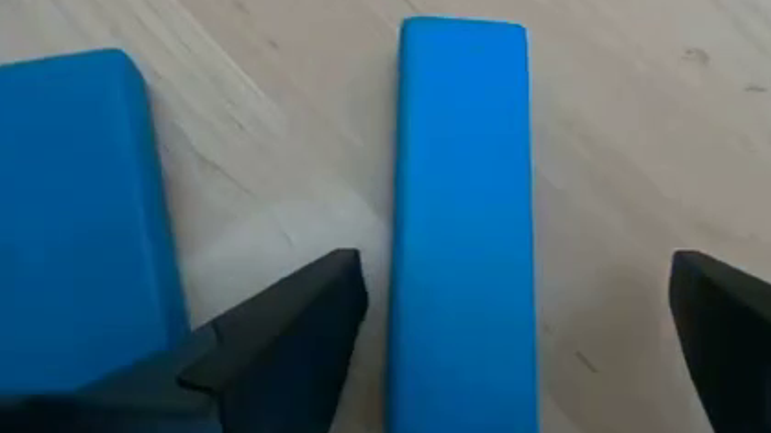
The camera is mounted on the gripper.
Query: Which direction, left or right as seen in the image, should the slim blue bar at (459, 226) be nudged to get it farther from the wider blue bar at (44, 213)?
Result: Right.
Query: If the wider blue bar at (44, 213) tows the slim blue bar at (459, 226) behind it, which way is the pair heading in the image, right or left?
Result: Left.
